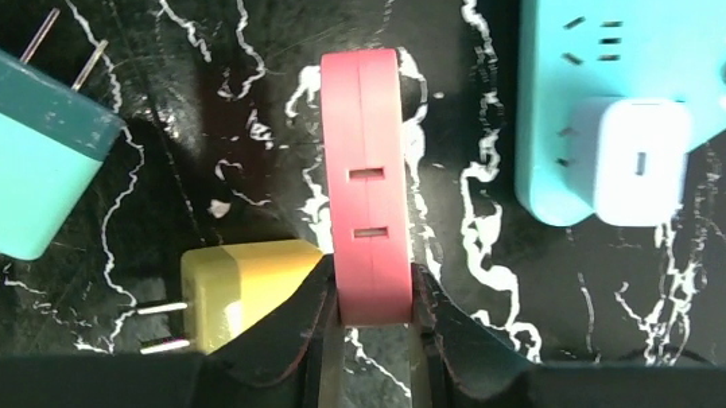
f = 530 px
Input: hey, is the white adapter at (631, 144) to the right of the gripper right now?
A) No
B) Yes
Output: B
Input: Which horizontal direction, as seen in the wrist camera image, should the plug at (31, 142) be moved so it's aligned with the gripper?
A) left
B) right
Output: B
